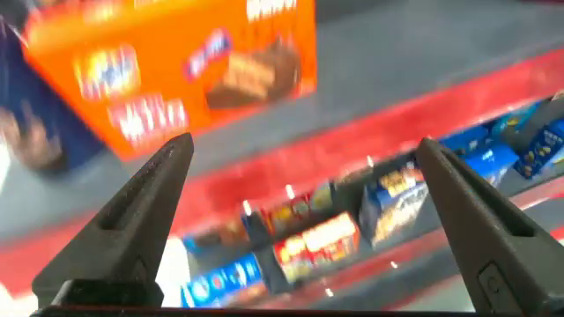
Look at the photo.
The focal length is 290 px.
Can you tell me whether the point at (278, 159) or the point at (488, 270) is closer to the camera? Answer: The point at (488, 270).
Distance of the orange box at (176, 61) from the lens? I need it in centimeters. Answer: 19.6 cm.
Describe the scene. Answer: A gripper with two dark fingers is facing store-like shelves with red edges. A large, bright box sits on the upper shelf, and several colourful packages are on the shelf below. The image is quite blurry.
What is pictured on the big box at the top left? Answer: Brown and tan snack pieces
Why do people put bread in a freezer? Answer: To keep it from going stale or mouldy
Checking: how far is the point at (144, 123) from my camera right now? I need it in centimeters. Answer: 22.1 cm.
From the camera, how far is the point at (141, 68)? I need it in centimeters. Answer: 19.1 cm.
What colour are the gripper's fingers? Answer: Black
